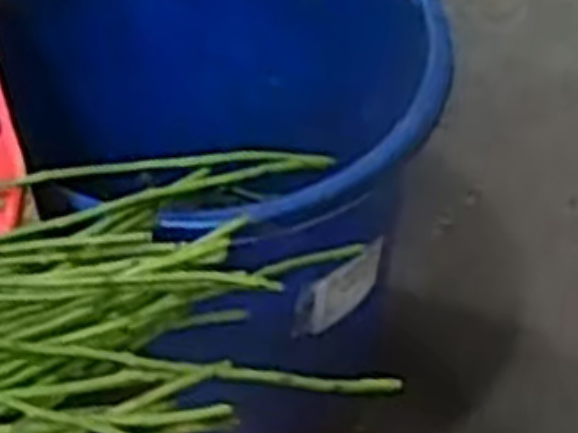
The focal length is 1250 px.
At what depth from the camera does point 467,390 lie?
5.396 feet

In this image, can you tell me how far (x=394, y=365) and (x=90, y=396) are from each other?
985 millimetres

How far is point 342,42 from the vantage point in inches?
61.08

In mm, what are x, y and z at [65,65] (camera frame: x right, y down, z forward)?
(-288, -195, 1594)

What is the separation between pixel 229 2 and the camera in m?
1.535

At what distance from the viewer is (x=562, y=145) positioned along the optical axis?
1.859m

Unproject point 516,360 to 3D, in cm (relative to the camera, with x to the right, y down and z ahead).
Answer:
(29.6, 18.8, 167.4)

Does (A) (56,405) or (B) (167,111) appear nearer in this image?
(A) (56,405)

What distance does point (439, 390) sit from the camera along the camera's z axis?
1.638m

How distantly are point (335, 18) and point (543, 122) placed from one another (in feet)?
1.630

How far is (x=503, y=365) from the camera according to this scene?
1672mm

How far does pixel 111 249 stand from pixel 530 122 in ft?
4.048

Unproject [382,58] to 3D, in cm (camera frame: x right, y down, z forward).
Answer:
(11.1, -19.0, 150.9)

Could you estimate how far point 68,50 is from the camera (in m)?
1.577

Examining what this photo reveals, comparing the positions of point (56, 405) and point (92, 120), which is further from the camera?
point (92, 120)

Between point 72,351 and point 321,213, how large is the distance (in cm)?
43.7

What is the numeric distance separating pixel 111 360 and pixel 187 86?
95.9 cm

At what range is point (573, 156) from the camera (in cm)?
184.7

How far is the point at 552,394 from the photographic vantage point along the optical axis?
164.1 centimetres

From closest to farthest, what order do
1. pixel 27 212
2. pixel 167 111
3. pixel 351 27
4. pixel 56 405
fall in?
1. pixel 56 405
2. pixel 27 212
3. pixel 351 27
4. pixel 167 111

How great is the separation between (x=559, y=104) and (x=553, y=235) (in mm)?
239

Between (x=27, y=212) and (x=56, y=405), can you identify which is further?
(x=27, y=212)

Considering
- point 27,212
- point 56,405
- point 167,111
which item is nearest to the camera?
point 56,405
